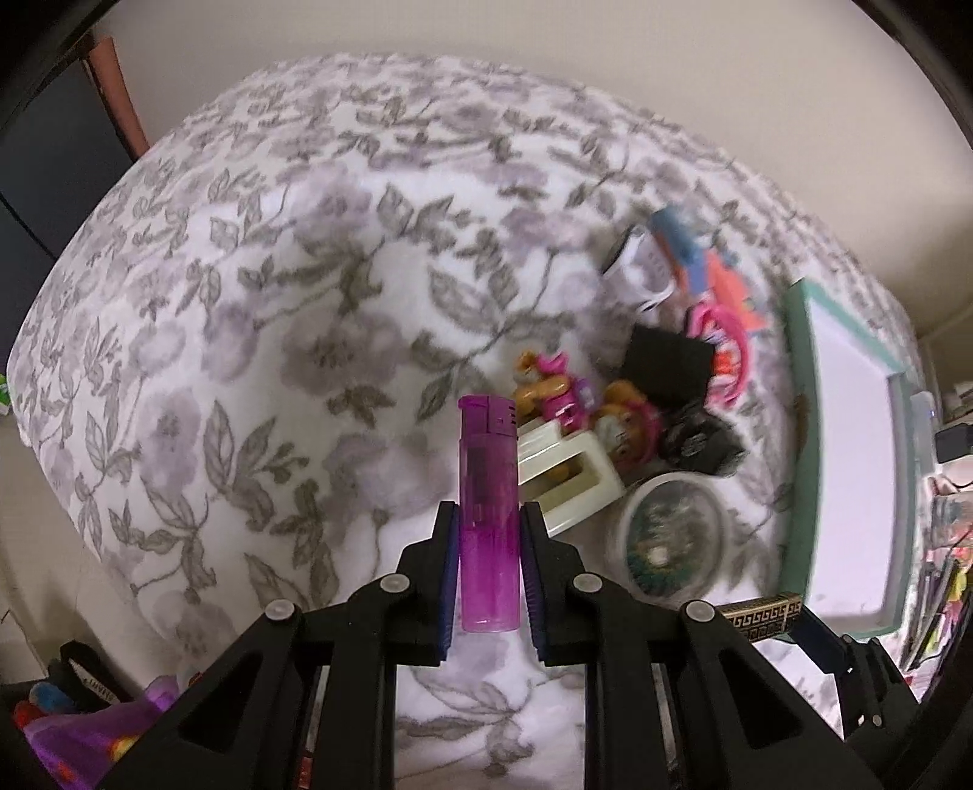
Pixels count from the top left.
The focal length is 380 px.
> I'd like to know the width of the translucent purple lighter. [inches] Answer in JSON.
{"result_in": 0.7}
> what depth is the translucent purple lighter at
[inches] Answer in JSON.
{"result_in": 4.6}
